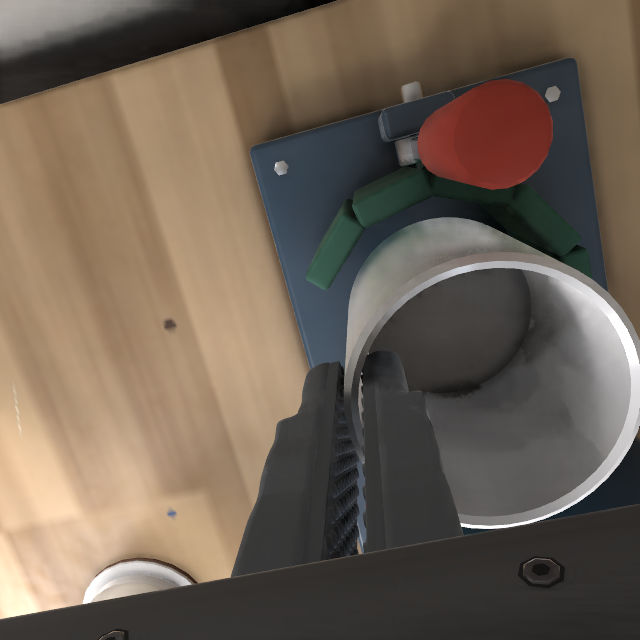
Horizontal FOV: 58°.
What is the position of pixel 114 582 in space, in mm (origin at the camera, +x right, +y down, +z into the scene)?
(-140, 179, 394)

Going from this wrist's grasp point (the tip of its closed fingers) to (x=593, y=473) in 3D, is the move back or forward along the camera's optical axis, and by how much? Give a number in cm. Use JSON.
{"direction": "back", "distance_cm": 2.4}

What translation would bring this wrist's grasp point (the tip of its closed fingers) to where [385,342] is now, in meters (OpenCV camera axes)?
(0.015, -0.013, 0.064)

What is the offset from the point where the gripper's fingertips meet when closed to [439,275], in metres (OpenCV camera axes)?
(0.018, -0.034, -0.037)

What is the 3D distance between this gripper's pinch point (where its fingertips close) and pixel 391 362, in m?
0.022

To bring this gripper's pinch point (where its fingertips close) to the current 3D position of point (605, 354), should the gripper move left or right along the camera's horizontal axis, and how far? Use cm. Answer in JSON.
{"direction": "right", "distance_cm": 7.0}

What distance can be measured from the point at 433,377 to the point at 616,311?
11.1 centimetres

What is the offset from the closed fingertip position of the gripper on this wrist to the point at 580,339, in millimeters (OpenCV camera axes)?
(71, -17, 2)

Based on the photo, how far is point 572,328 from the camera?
192mm

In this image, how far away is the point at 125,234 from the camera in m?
0.342

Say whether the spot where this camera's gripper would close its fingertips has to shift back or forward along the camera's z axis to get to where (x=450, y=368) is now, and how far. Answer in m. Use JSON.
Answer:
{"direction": "forward", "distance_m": 0.066}

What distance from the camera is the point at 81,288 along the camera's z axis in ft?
1.158

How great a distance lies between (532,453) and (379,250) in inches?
3.61

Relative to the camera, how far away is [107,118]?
32.5 cm

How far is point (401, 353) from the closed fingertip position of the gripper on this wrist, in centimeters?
7.0

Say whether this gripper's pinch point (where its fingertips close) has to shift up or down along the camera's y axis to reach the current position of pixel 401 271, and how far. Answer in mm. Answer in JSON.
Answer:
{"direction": "up", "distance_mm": 37}

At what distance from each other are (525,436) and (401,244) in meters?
0.078

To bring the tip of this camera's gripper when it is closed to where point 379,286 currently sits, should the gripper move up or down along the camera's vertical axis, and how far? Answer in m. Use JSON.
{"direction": "up", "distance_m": 0.033}

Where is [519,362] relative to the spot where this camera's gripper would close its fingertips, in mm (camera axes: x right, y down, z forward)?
(70, -5, 55)

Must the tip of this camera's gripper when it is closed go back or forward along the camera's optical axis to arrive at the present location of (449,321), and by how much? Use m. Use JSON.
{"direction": "forward", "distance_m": 0.060}
